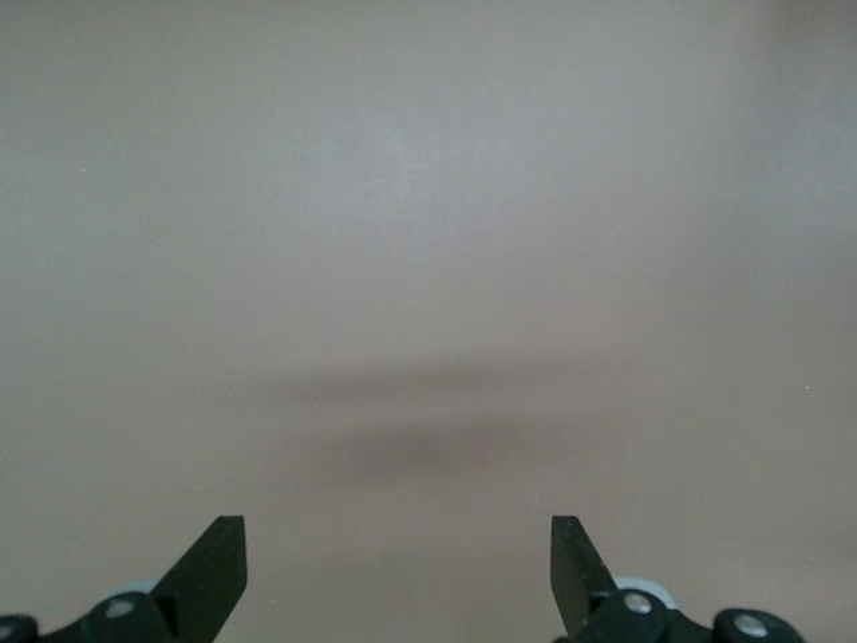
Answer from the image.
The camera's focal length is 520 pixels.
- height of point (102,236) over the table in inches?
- Point (102,236) is 0.0 in above the table.
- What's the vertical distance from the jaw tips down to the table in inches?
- To bring its tips level with the table, the hand must descend 16.5 in.
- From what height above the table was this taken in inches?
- The lens's height over the table is 22.5 in.
